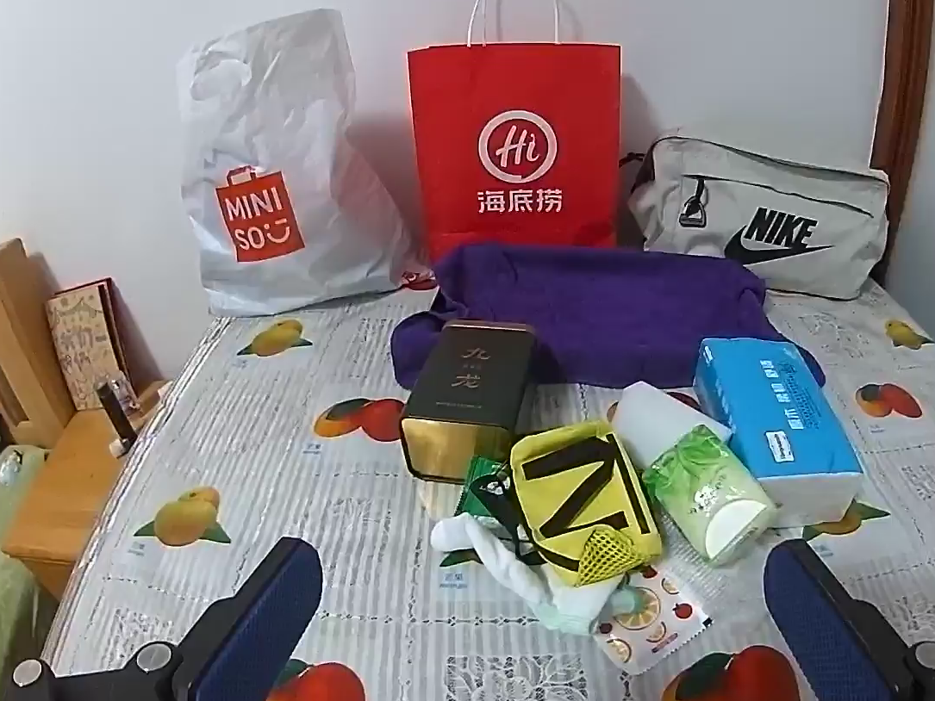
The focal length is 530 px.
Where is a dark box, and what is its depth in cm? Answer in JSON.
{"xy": [468, 397], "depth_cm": 35.2}
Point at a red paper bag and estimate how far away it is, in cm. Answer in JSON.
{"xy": [520, 139], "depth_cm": 52.7}
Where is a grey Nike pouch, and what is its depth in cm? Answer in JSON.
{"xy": [769, 216], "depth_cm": 56.8}
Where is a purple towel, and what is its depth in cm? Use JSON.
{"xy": [597, 315], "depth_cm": 54.7}
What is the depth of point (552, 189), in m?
0.566
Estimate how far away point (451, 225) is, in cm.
59.4
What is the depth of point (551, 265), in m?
0.603
